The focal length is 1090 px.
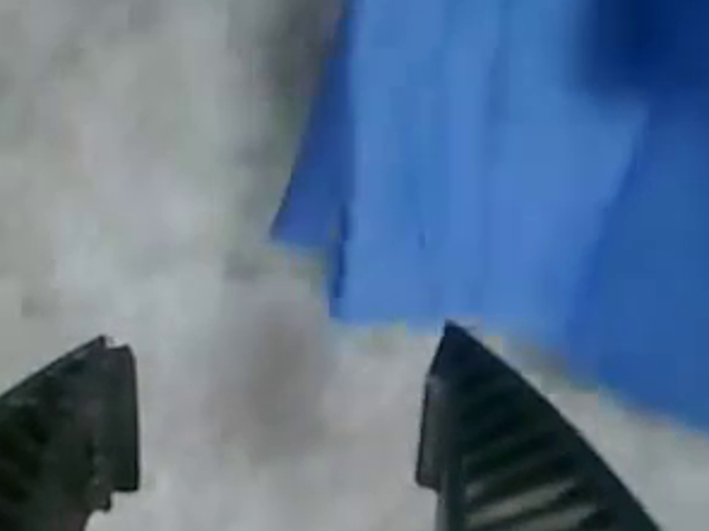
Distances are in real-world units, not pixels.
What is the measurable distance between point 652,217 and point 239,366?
61 millimetres

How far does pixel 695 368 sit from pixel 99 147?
0.284 ft

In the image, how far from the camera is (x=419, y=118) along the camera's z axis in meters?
0.138

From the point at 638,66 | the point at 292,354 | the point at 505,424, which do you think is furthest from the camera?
the point at 292,354

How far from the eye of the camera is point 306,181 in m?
0.145

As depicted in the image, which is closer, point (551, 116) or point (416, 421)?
point (551, 116)

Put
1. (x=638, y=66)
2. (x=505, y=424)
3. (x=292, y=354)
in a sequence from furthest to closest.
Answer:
(x=292, y=354) > (x=638, y=66) > (x=505, y=424)

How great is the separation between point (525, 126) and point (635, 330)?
35 mm

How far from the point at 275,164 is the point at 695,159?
0.053 meters

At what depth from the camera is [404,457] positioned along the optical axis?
0.173 metres

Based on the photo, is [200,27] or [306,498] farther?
[306,498]

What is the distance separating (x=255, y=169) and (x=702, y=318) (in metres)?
0.063

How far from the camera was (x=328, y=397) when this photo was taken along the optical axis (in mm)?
166

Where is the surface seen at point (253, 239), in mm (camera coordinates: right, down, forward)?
(-14, -4, 150)

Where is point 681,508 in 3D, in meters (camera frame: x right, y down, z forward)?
(0.050, 0.038, 0.181)

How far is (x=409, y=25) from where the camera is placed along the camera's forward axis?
131mm

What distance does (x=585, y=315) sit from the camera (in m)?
0.158

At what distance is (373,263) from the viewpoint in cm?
14.8

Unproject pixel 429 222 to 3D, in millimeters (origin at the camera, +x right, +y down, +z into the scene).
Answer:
(10, -6, 146)

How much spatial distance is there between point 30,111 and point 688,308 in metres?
0.091

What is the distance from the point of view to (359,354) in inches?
6.38

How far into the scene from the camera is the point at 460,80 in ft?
0.448

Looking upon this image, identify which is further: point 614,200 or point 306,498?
point 306,498
